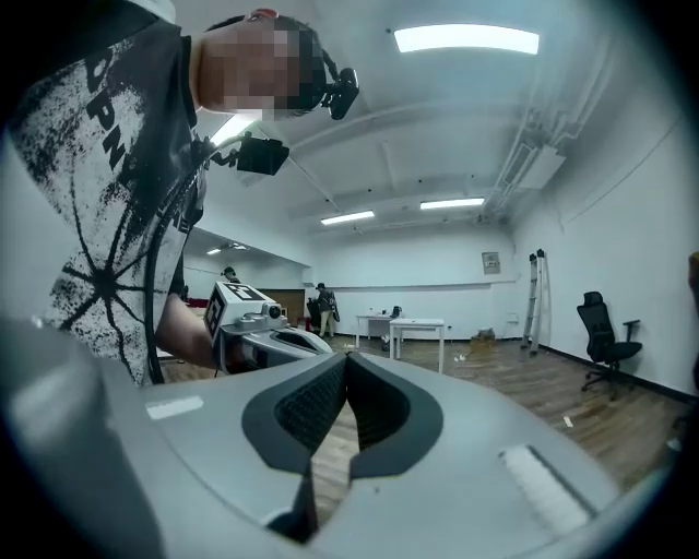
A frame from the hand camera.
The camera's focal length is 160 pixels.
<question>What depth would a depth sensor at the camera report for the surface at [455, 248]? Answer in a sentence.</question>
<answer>The surface at [455, 248] sits about 4.02 meters away.</answer>
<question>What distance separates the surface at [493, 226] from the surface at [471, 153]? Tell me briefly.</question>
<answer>approx 2.49 meters</answer>
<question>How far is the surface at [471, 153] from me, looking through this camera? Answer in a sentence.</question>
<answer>It's 2.13 meters away.</answer>
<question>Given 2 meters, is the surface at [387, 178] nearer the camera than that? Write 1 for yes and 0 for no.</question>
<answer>0</answer>
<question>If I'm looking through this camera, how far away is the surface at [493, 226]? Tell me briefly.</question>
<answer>3.61 meters.</answer>
